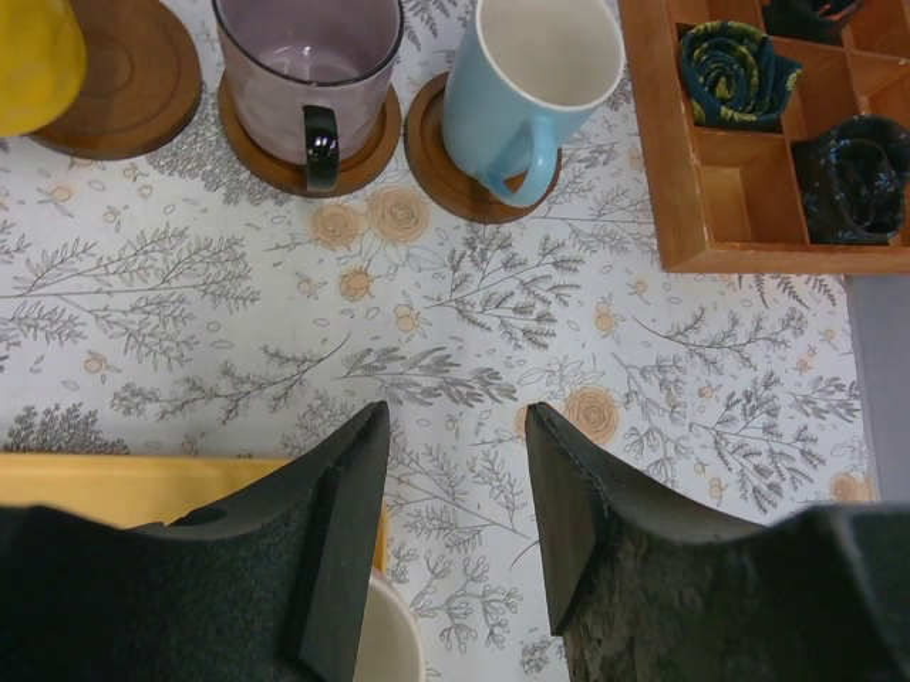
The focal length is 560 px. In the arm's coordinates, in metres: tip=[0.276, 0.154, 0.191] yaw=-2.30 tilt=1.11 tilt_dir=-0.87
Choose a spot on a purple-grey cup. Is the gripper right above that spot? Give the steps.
Purple-grey cup: at (306, 58)
Spot straight below the gripper: (373, 444)
Gap right in the image ~ -0.051 m
Gap up in the image ~ 0.232 m
Image right, in the arm's axes = (cos(yaw), sin(yaw)) = (cos(-2.30), sin(-2.30)) = (-0.666, -0.746)
Image up, in the arm's axes = (-sin(yaw), cos(yaw)) = (0.746, -0.666)
Move = gap right * image right + gap up * image up = -0.051 * (-0.666, -0.746) + 0.232 * (0.746, -0.666) = (0.207, -0.116) m
Goal = tip + move = (0.276, 0.154) + (0.207, -0.116) = (0.483, 0.038) m
Distance to move = sqrt(0.207**2 + (-0.116)**2) = 0.237 m
Lined up (within 0.02 m)? 0.237 >= 0.02, so no
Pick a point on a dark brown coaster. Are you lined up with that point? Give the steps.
Dark brown coaster: at (377, 149)
Spot straight below the gripper: (373, 444)
Gap right in the image ~ -0.005 m
Gap up in the image ~ 0.180 m
Image right, in the arm's axes = (cos(yaw), sin(yaw)) = (cos(-2.30), sin(-2.30)) = (-0.666, -0.746)
Image up, in the arm's axes = (-sin(yaw), cos(yaw)) = (0.746, -0.666)
Move = gap right * image right + gap up * image up = -0.005 * (-0.666, -0.746) + 0.180 * (0.746, -0.666) = (0.138, -0.116) m
Goal = tip + move = (0.276, 0.154) + (0.138, -0.116) = (0.414, 0.038) m
Distance to move = sqrt(0.138**2 + (-0.116)**2) = 0.180 m
Lined up (within 0.02 m)? 0.180 >= 0.02, so no
